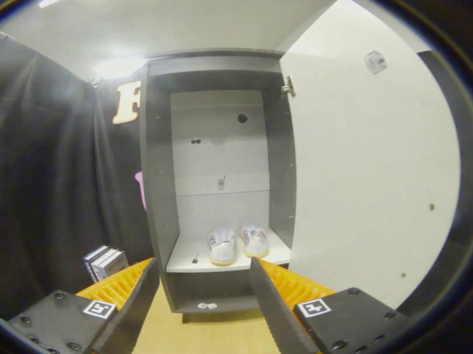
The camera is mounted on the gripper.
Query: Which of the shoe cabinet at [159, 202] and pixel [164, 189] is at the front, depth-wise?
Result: The shoe cabinet at [159, 202]
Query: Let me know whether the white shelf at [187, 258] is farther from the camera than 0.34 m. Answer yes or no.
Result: Yes
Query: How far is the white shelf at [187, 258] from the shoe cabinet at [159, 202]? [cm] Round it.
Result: 19 cm
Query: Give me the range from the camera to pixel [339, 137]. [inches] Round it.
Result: 11 in
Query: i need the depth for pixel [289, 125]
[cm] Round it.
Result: 48 cm
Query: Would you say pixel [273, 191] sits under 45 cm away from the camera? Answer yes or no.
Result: No
